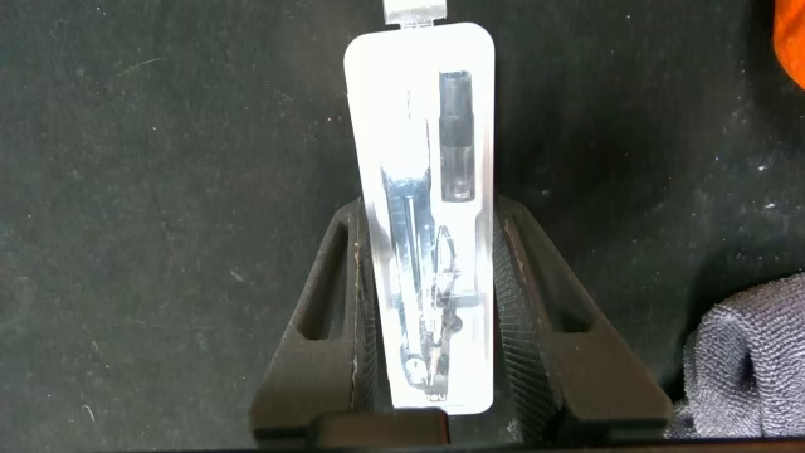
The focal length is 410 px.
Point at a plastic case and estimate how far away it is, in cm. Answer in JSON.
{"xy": [420, 69], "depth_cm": 9.6}
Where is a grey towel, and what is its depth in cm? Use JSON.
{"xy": [745, 347], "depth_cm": 11.5}
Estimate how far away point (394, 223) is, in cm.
10.9
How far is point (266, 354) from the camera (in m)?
0.142
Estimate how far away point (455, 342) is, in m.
0.122
